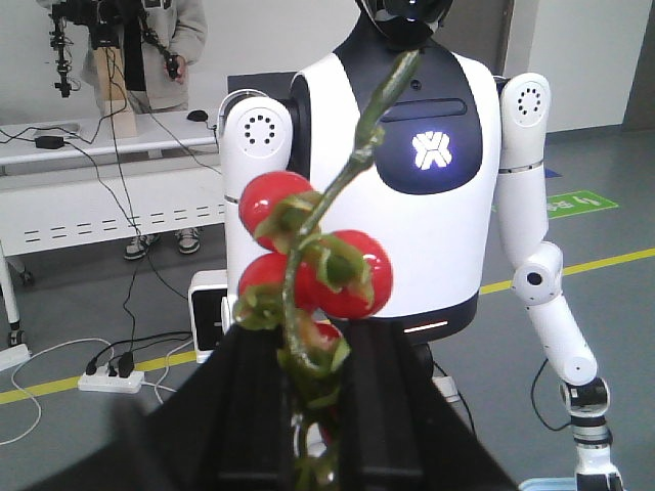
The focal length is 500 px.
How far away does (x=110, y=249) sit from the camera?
9.278ft

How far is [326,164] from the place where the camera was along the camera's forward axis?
698 mm

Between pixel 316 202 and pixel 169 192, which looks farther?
pixel 169 192

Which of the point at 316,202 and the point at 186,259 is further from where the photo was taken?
the point at 186,259

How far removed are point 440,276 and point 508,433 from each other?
122.4 cm

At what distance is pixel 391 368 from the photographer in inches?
3.93

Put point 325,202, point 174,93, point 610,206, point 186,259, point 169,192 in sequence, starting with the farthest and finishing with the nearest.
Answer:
1. point 610,206
2. point 186,259
3. point 174,93
4. point 169,192
5. point 325,202

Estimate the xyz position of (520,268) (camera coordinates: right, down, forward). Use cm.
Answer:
(35.9, 7.9, 88.5)

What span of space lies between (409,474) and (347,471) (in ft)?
0.038

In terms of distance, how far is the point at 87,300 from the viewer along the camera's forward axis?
2.382 m

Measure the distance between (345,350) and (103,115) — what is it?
238.3cm

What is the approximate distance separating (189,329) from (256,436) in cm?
219.2

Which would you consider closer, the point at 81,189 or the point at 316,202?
the point at 316,202

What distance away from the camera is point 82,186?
2.048 meters

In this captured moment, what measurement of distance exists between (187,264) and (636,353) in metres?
2.072

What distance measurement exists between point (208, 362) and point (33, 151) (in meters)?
2.044

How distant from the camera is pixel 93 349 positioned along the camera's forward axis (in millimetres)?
2055

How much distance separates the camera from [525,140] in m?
0.809

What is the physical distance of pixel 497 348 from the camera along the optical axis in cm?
205.9

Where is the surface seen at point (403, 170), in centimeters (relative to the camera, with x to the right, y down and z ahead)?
(11.9, -7.1, 67.6)

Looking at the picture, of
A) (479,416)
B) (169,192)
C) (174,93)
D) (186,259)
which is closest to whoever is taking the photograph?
(479,416)

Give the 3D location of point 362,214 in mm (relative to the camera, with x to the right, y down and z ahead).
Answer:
(66, -12, 689)

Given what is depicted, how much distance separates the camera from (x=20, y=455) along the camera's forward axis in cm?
160.5
